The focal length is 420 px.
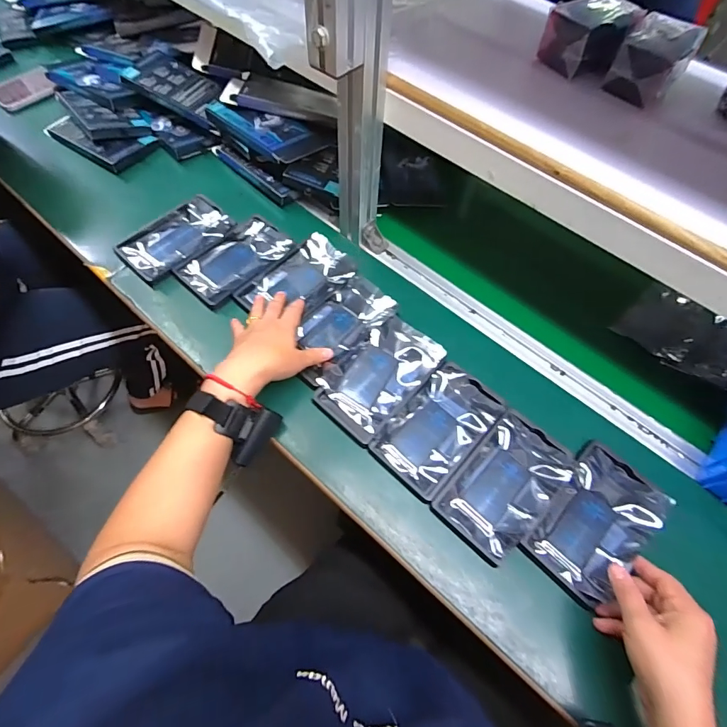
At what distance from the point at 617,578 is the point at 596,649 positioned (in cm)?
7.5

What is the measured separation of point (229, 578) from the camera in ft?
3.590

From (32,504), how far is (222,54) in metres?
1.219

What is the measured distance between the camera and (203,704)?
0.598 ft

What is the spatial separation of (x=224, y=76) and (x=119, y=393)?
0.889 meters

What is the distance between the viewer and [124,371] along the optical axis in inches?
45.76

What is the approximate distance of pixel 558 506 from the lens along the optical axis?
1.489 feet

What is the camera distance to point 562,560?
43.4 centimetres

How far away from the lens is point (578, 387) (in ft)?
1.803

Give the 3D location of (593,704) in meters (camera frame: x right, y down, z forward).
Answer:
(0.213, 0.317, 0.387)

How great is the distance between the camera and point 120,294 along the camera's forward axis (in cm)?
57.9

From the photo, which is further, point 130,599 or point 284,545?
point 284,545

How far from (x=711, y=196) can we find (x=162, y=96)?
0.770 metres

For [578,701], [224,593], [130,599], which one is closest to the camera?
[130,599]

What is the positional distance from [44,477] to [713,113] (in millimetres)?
1568

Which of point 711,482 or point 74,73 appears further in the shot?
point 74,73

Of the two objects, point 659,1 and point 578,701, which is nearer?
point 578,701

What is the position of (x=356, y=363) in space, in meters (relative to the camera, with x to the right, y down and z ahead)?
(-0.009, 0.000, 0.524)

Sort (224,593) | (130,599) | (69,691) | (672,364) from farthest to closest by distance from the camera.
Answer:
(224,593) > (672,364) > (130,599) > (69,691)

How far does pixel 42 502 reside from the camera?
1.162 m

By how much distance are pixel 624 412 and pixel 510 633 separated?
30.4 cm

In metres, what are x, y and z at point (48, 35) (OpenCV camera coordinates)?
(-0.641, -0.667, 0.848)

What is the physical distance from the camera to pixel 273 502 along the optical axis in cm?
112.3
